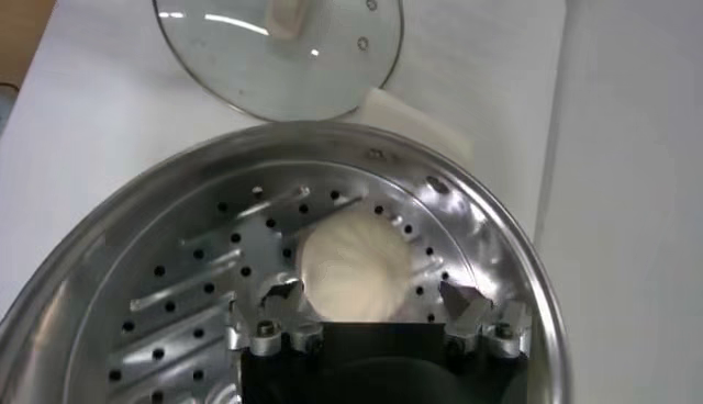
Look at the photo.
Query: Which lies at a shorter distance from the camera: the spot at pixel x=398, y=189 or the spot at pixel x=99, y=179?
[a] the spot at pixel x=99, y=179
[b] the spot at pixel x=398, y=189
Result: [b] the spot at pixel x=398, y=189
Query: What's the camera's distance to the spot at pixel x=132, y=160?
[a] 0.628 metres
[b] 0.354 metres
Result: [b] 0.354 metres
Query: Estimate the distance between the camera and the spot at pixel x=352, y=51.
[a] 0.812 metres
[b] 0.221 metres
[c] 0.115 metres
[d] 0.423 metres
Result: [d] 0.423 metres
